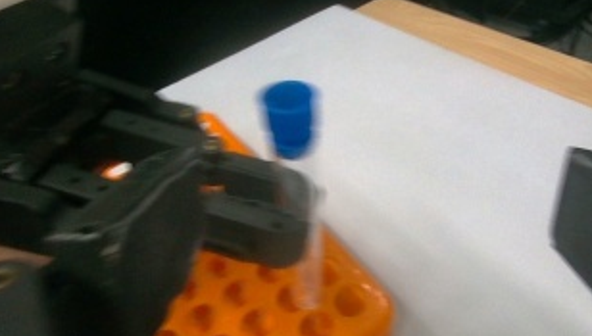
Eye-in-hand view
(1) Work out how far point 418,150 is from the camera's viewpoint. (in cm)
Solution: 35.3 centimetres
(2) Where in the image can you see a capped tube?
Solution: 289,118
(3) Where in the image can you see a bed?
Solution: I can't spot any bed.
